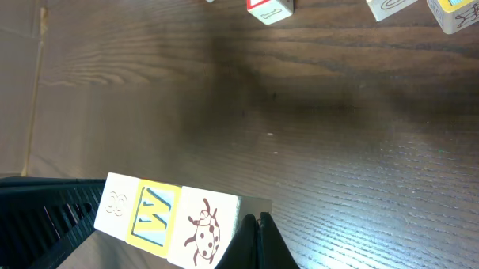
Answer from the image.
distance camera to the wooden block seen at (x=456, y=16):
5.4 inches.
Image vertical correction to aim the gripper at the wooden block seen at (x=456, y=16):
Up.
